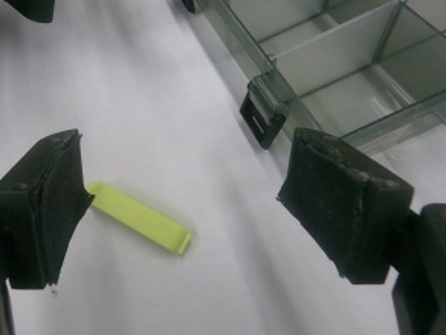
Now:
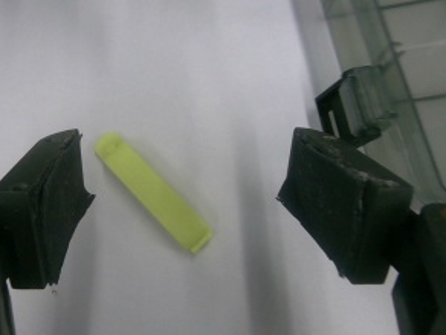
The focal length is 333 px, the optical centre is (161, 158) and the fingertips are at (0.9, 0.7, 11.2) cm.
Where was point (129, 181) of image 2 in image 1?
[115, 212]
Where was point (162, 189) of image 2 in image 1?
[142, 210]
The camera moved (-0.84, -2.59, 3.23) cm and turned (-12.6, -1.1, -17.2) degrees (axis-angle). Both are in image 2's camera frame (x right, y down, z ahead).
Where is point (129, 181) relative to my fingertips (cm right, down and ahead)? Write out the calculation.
Match in image 1: (115, 212)
Lens distortion: small
Without the rotation = (115, 212) rotated by (12.6, 1.1, 17.2) degrees = (119, 124)
Disparity in y = 124 - 181 = -57 px
Pixels from centre = 124 - 158 = -34 px
Depth = (focal length · move down - pixels from centre · move ahead) / disparity = (333 · (-2.59) - (-34) · 3.23) / (-57) = (-862.47 - (-109.82)) / (-57) = -752.65 / (-57) = 13.2 cm
Right of the camera = (x - centre x) · depth / focal length = (129 - 161) · 13.2 / 333 = -1.3 cm
Down from the camera = (y - centre y) · depth / focal length = (181 - 158) · 13.2 / 333 = 0.9 cm
From the fingertips = (right, down, depth) - fingertips = (-1.3, 0.9, 13.2) - (0.9, 0.7, 11.2) = (-2.2, 0.2, 2.0) cm
Is that point where the fingertips would close? no
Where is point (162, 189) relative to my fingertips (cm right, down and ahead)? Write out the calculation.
Match in image 1: (142, 210)
Lens distortion: small
Without the rotation = (142, 210) rotated by (12.6, 1.1, 17.2) degrees = (145, 130)
Disparity in y = 130 - 189 = -59 px
Pixels from centre = 130 - 158 = -28 px
Depth = (focal length · move down - pixels from centre · move ahead) / disparity = (333 · (-2.59) - (-28) · 3.23) / (-59) = (-862.47 - (-90.44)) / (-59) = -772.03 / (-59) = 13.1 cm
Right of the camera = (x - centre x) · depth / focal length = (162 - 161) · 13.1 / 333 = 0.0 cm
Down from the camera = (y - centre y) · depth / focal length = (189 - 158) · 13.1 / 333 = 1.2 cm
From the fingertips = (right, down, depth) - fingertips = (0.0, 1.2, 13.1) - (0.9, 0.7, 11.2) = (-0.9, 0.5, 1.9) cm
Is that point where the fingertips would close? no
